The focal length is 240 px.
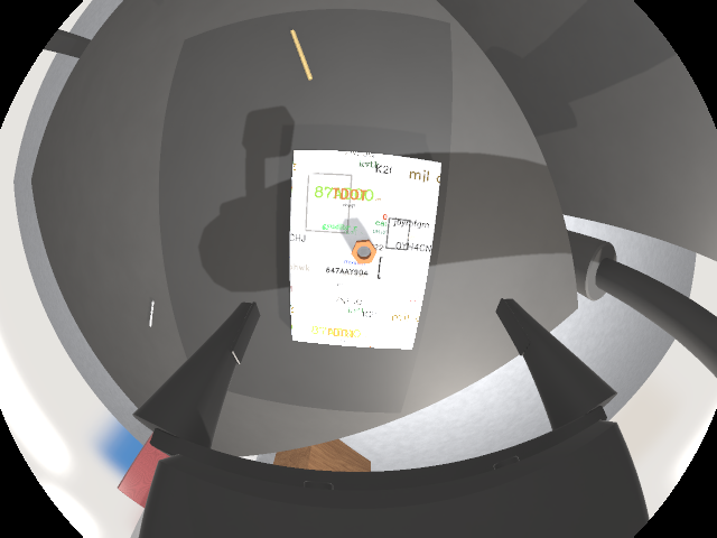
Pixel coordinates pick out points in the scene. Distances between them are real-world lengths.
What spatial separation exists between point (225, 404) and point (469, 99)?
535 mm

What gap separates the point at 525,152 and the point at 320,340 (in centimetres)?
30.7

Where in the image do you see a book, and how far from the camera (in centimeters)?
(331, 232), 21.2 centimeters

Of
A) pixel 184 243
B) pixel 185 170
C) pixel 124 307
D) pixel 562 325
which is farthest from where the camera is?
pixel 562 325

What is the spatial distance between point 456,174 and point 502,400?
1.676 meters

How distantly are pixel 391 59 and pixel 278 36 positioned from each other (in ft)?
0.416

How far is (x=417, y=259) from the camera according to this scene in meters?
0.219

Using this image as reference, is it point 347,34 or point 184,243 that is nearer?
point 347,34

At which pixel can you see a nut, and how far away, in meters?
[363,258], 0.214 meters

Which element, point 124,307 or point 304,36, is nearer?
point 304,36

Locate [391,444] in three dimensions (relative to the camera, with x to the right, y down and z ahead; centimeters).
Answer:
(23.2, 123.3, 135.9)

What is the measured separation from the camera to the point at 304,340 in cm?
24.8

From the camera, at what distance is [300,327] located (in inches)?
9.56

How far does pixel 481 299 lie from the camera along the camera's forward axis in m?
0.248

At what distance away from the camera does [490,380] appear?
117.5 cm

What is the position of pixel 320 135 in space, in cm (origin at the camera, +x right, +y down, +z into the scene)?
(-3.5, -12.5, 19.8)

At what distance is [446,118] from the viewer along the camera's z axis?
19.0cm

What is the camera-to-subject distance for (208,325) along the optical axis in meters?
0.263

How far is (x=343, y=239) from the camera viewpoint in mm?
214
